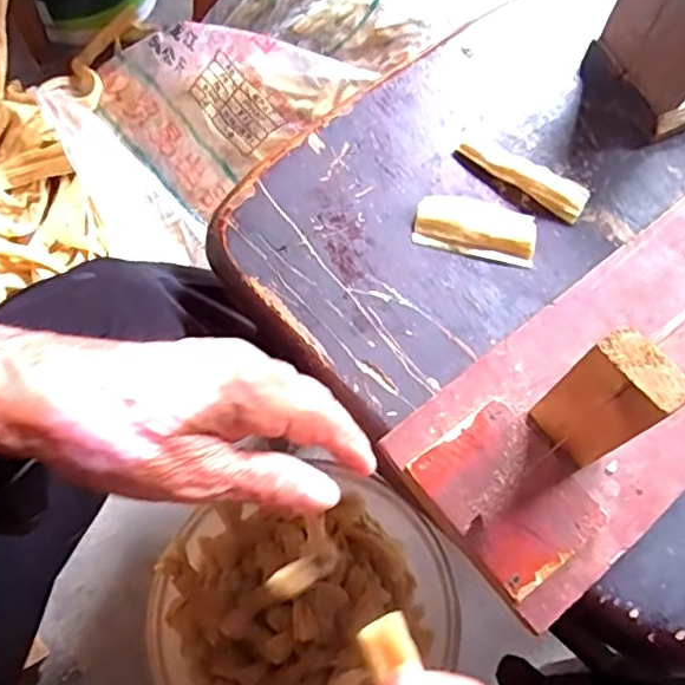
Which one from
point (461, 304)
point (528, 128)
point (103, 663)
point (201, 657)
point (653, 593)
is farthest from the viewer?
point (103, 663)

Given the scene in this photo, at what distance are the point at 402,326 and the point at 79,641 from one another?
537mm

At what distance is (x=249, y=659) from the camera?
54.8 cm

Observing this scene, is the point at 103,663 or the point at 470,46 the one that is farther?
the point at 103,663

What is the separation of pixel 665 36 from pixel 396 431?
0.992ft

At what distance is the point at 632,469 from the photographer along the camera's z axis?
0.351 metres

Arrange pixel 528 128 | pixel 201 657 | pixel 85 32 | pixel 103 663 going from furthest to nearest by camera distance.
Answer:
pixel 85 32 > pixel 103 663 > pixel 201 657 > pixel 528 128

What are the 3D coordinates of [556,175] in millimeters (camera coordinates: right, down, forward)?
(139, -109, 438)

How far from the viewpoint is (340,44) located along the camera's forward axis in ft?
2.582

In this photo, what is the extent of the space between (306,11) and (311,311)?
0.556 meters

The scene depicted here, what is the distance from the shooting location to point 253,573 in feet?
1.822

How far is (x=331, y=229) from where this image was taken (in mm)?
421

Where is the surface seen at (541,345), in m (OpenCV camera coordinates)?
(0.112, 0.002, 0.378)

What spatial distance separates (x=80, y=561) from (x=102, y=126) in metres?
0.529

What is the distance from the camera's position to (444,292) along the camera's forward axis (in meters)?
0.406

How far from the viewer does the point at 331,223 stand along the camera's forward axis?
16.64 inches

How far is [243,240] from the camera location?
0.413m

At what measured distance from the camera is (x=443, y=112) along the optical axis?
46.8 centimetres

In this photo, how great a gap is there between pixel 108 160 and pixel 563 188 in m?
0.634

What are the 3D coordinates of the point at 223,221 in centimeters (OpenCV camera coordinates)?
(-7.4, -7.6, 42.1)

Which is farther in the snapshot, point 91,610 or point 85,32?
point 85,32

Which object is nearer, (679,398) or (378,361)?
(679,398)

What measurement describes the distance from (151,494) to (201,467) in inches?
0.78
